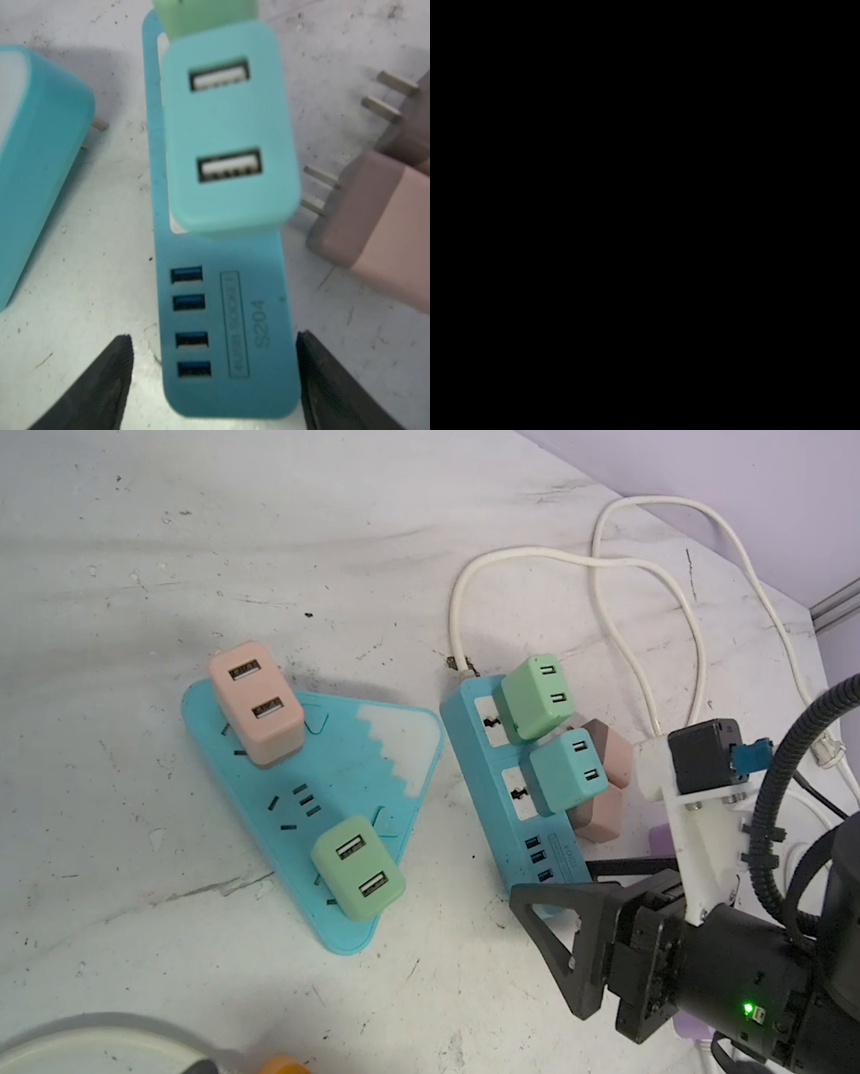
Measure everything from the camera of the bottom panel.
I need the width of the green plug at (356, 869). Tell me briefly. The green plug at (356, 869): about 1.1 inches.
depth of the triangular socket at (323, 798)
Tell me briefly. Depth: 10.3 inches.
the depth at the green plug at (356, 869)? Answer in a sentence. It's 8.6 inches away.
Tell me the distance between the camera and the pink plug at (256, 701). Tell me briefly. Roughly 8.5 inches from the viewpoint.
